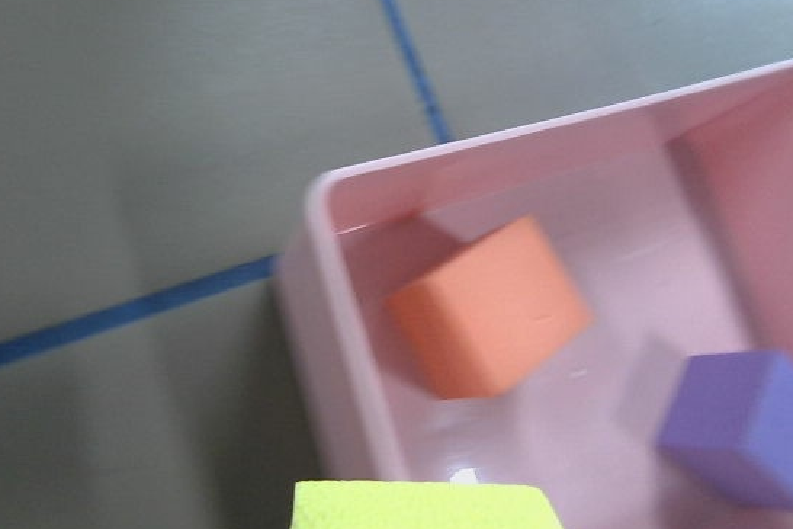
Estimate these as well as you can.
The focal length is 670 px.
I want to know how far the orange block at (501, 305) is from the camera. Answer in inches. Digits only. 11.9
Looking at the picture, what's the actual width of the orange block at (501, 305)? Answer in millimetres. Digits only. 82
